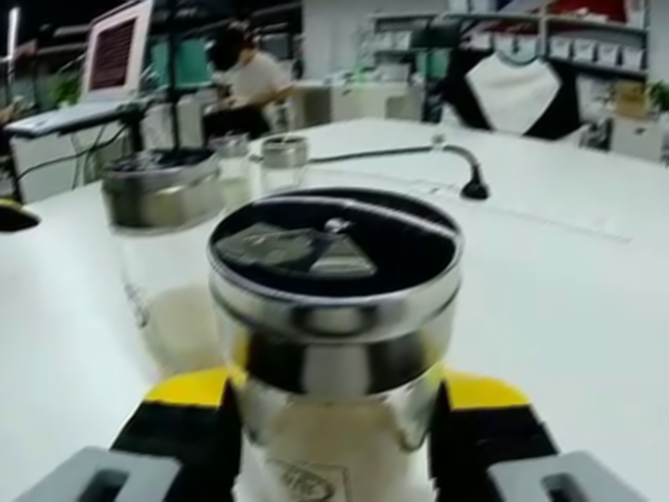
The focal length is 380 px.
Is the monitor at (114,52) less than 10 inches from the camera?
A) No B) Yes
A
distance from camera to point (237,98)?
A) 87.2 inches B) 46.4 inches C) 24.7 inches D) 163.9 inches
A
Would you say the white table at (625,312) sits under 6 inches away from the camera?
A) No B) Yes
A
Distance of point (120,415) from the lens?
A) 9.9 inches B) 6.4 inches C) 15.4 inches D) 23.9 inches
B
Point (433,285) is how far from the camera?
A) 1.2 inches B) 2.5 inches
B
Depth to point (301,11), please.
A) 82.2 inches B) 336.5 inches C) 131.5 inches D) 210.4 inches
D
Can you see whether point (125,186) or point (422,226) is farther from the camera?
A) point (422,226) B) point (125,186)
B
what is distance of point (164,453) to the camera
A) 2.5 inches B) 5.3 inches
A
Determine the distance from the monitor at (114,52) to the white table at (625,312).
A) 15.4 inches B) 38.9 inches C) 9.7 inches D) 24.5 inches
B
